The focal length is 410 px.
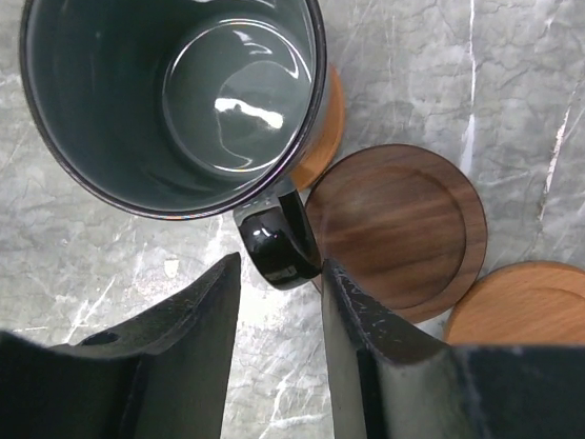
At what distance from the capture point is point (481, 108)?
19.3 centimetres

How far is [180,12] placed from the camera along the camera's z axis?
16.1 centimetres

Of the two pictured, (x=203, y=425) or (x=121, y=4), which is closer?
(x=203, y=425)

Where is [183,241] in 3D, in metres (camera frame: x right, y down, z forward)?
(-0.058, 0.012, 0.222)

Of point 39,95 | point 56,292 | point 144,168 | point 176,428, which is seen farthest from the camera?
point 56,292

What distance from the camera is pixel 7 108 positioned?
22.7 centimetres

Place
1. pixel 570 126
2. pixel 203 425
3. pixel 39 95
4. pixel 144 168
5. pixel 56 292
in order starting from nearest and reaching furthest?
1. pixel 203 425
2. pixel 39 95
3. pixel 144 168
4. pixel 570 126
5. pixel 56 292

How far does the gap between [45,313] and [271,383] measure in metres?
0.14

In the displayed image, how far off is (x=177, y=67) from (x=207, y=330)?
0.423ft

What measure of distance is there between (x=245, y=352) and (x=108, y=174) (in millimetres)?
132

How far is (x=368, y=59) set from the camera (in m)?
0.20

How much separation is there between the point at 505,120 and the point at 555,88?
26 mm

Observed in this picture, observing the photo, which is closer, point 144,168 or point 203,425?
point 203,425

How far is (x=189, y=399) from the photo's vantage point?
83 mm

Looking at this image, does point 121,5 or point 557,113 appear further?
point 557,113

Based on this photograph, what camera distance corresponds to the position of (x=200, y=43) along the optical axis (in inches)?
7.00

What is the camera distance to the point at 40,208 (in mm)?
232

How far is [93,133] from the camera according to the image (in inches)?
5.39

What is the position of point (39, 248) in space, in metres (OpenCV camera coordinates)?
(-0.144, 0.017, 0.235)

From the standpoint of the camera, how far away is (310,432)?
225 mm

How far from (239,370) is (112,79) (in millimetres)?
158

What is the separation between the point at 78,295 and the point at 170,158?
115mm

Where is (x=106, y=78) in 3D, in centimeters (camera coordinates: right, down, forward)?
(-6.7, -5.1, 14.7)
